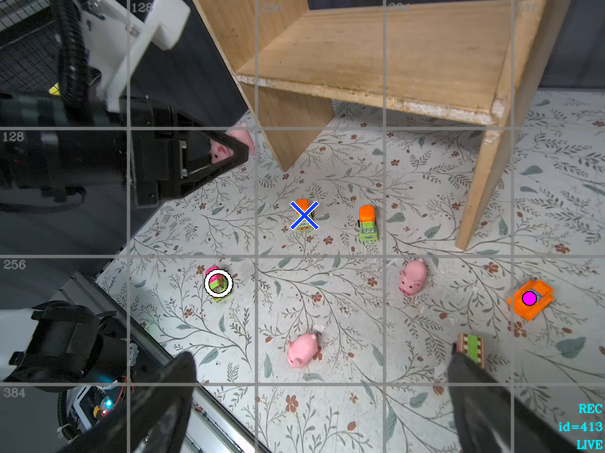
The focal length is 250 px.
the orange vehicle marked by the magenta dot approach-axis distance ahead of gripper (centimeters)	16.2
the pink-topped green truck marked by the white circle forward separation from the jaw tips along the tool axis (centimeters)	27.6
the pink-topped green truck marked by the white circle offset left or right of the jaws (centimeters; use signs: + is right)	-17.0
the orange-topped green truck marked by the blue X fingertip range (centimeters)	36.7
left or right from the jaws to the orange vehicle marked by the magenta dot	right
